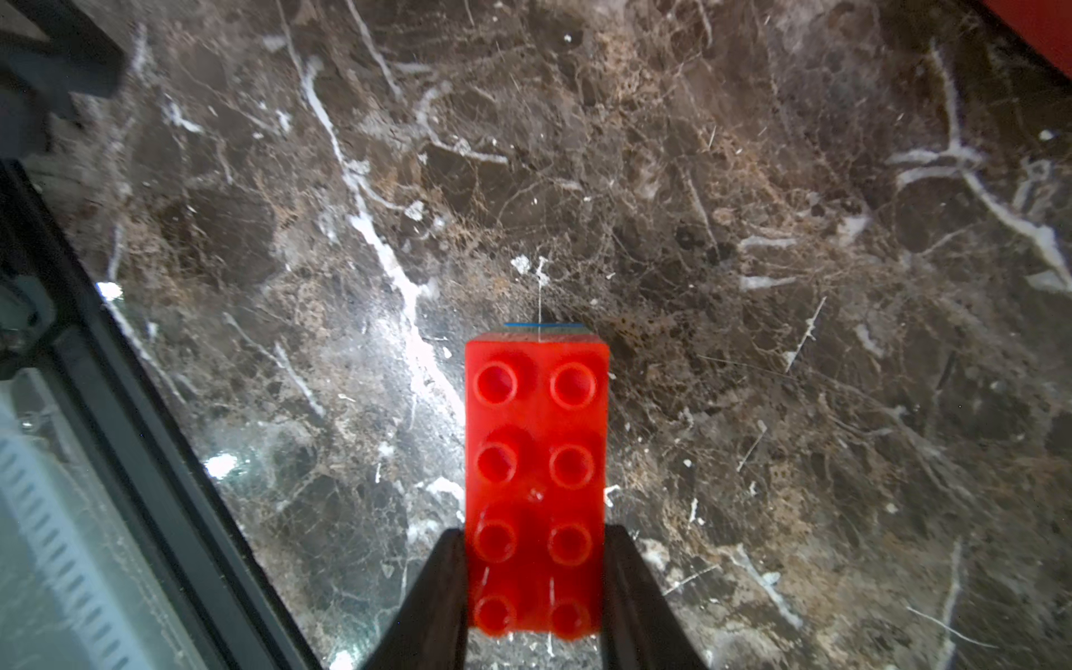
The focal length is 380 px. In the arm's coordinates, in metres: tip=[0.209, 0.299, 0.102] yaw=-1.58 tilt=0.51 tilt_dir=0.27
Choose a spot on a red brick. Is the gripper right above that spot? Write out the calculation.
Red brick: at (536, 453)
Going straight down, the gripper lands at: (537, 547)
Gap right in the image: about 0.002 m
Gap up in the image: about 0.026 m
Image right, in the arm's axes = (cos(yaw), sin(yaw)) = (cos(-1.58), sin(-1.58)) = (-0.009, -1.000)
Image up, in the arm's axes = (-sin(yaw), cos(yaw)) = (1.000, -0.009)
Move = gap right * image right + gap up * image up = 0.002 * (-0.009, -1.000) + 0.026 * (1.000, -0.009) = (0.026, -0.002) m
Target = tip + move = (0.209, 0.299) + (0.026, -0.002) = (0.235, 0.297) m
Distance to move = sqrt(0.026^2 + (-0.002)^2) = 0.026 m
Lined up (within 0.02 m)? 0.026 >= 0.02, so no
